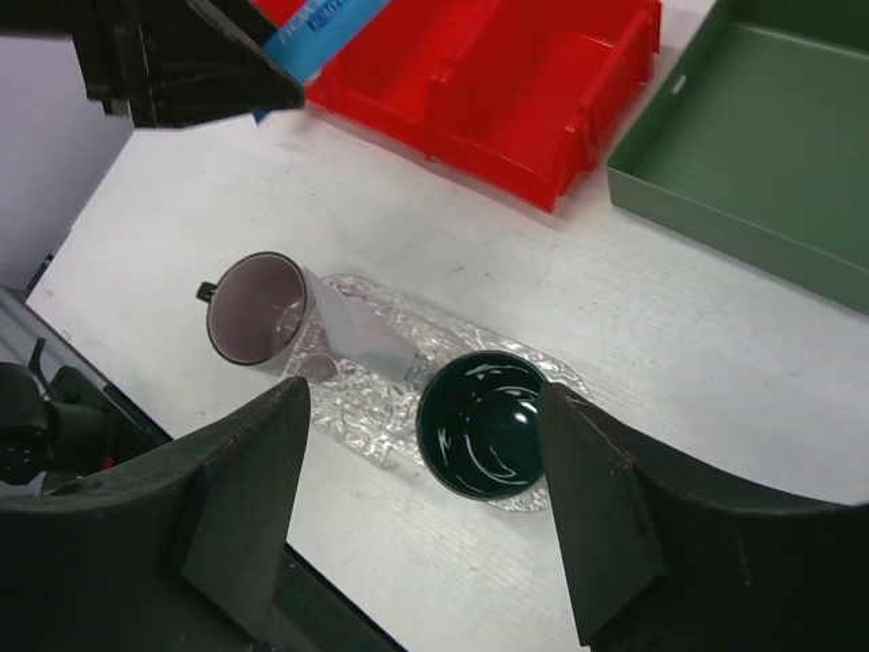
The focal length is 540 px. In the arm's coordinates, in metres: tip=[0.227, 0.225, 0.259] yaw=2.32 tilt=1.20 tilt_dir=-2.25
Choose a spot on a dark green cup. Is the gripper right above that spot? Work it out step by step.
Dark green cup: at (478, 404)
Going straight down, the gripper lands at: (554, 453)
Gap right in the image ≈ -0.050 m
Gap up in the image ≈ 0.036 m
Image right, in the arm's axes = (cos(yaw), sin(yaw)) = (cos(2.32), sin(2.32)) = (-0.681, 0.732)
Image up, in the arm's axes = (-sin(yaw), cos(yaw)) = (-0.732, -0.681)
Move = gap right · image right + gap up · image up = -0.050 · (-0.681, 0.732) + 0.036 · (-0.732, -0.681) = (0.008, -0.061) m
Target = tip + move = (0.227, 0.225) + (0.008, -0.061) = (0.235, 0.164) m
Distance to move = √(0.008² + (-0.061)²) = 0.062 m
Lined up (within 0.02 m)? 0.062 ≥ 0.02, so no
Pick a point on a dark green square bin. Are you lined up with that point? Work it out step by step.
Dark green square bin: at (743, 156)
Going straight down, the gripper lands at: (554, 453)
Gap right in the image ≈ 0.154 m
Gap up in the image ≈ 0.208 m
Image right, in the arm's axes = (cos(yaw), sin(yaw)) = (cos(2.32), sin(2.32)) = (-0.681, 0.732)
Image up, in the arm's axes = (-sin(yaw), cos(yaw)) = (-0.732, -0.681)
Move = gap right · image right + gap up · image up = 0.154 · (-0.681, 0.732) + 0.208 · (-0.732, -0.681) = (-0.257, -0.029) m
Target = tip + move = (0.227, 0.225) + (-0.257, -0.029) = (-0.030, 0.196) m
Distance to move = √((-0.257)² + (-0.029)²) = 0.259 m
Lined up (within 0.02 m)? 0.259 ≥ 0.02, so no
